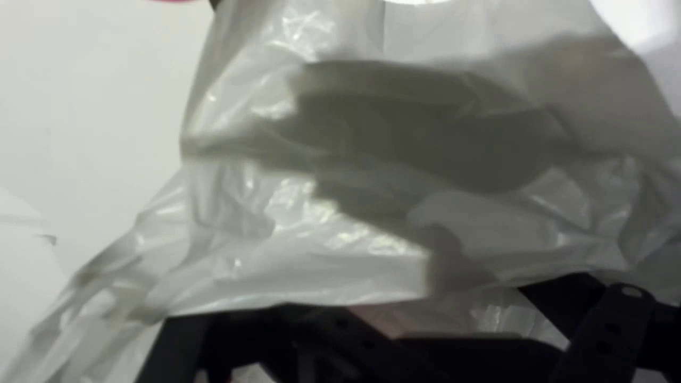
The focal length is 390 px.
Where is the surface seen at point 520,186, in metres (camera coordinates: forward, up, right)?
(0.130, 0.002, 0.059)

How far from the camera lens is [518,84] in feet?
0.428

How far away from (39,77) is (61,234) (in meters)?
0.085

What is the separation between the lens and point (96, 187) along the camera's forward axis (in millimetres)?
201

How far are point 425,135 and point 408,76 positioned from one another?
0.021 metres

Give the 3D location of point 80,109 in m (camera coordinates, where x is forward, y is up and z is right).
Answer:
(0.187, 0.040, -0.126)

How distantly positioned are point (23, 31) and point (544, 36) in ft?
0.722

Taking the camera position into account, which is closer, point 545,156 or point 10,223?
point 545,156

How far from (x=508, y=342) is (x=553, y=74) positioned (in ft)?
0.290

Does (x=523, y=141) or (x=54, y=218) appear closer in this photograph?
(x=523, y=141)

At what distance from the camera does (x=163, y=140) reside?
18.2 cm

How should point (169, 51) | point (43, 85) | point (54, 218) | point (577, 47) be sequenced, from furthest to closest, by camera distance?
point (54, 218), point (43, 85), point (169, 51), point (577, 47)

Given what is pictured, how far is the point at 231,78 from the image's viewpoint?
0.145 meters

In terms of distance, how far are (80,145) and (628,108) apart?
0.234m

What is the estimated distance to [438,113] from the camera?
13.6 cm

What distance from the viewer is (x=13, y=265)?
0.237m

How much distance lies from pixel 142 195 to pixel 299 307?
0.132 m

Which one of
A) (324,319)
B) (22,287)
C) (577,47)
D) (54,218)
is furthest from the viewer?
(22,287)

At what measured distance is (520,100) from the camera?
0.433 feet

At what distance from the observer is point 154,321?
0.112 m

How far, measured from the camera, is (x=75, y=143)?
19.5 centimetres

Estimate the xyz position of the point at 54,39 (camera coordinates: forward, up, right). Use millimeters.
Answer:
(178, 70, -131)
